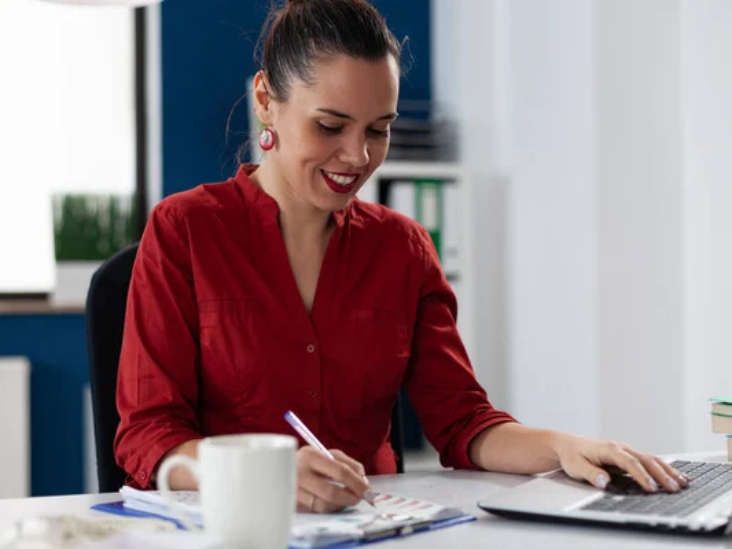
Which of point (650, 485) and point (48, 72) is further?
point (48, 72)

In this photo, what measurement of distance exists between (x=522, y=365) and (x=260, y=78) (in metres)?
2.02

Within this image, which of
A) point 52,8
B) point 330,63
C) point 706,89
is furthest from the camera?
point 52,8

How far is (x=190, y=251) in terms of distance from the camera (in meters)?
1.43

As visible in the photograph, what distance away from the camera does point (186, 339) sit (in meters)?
1.37

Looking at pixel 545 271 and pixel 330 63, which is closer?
pixel 330 63

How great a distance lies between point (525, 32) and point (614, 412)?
1210 millimetres

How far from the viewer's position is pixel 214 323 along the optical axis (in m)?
1.40

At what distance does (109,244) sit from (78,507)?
254 centimetres

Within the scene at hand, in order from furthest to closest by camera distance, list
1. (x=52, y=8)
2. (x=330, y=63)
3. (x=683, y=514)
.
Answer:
(x=52, y=8), (x=330, y=63), (x=683, y=514)

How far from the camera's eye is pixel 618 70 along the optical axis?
299 cm

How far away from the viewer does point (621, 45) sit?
9.81ft

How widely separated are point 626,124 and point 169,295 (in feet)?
6.43

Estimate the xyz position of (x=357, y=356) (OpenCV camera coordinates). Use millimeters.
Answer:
(-11, 113, 1462)

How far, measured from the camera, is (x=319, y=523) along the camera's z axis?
0.94 m

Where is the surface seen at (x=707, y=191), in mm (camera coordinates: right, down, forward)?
(929, -226, 2859)

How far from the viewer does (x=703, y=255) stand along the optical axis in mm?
2898

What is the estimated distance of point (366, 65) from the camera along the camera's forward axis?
1400 mm

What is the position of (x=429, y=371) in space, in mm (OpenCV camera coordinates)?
(92, 141, 1537)

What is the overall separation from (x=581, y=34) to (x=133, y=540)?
8.21ft

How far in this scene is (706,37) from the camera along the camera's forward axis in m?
2.87

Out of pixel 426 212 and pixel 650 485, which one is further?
pixel 426 212

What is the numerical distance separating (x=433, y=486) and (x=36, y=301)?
270 centimetres
